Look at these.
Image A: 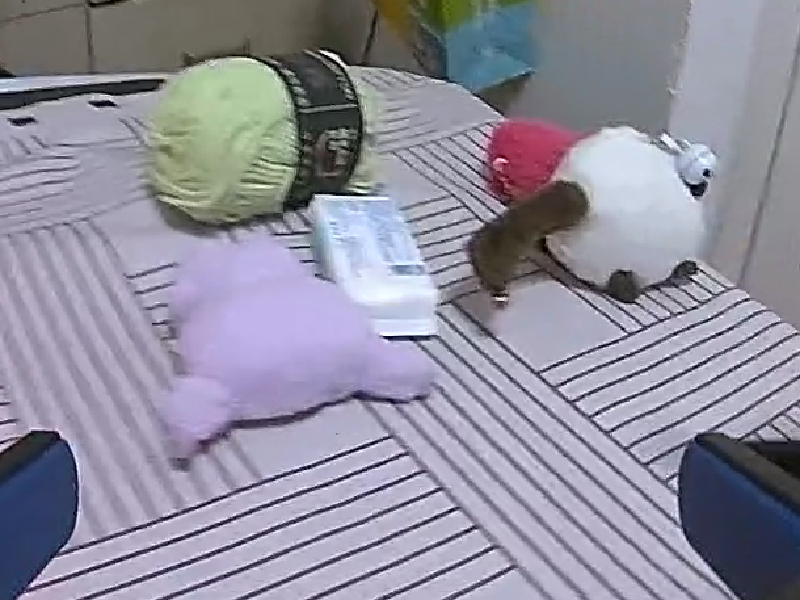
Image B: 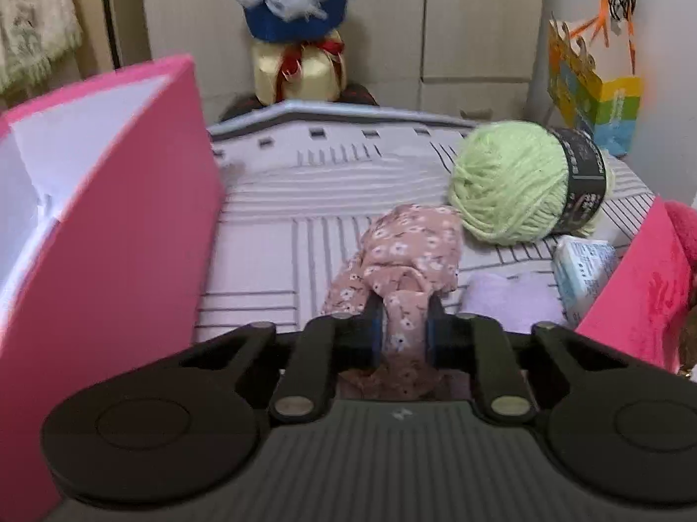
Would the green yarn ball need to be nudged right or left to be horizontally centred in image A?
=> Right.
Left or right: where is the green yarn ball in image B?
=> Right.
